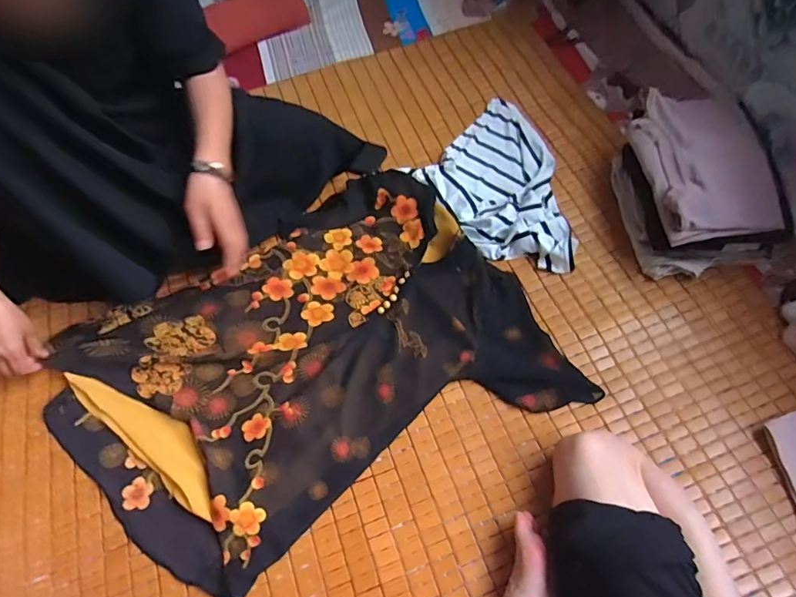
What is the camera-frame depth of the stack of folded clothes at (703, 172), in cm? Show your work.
Edge pixels: (654, 88), (655, 279)
Real span across the view ~ 33.3 cm
Span in the image = sqrt((655 - 654)**2 + (279 - 88)**2) = 191 px
Focal length ~ 460 px
Depth = focal length * real span / span in the image = 460 * 33.3 / 191 = 80.2 cm
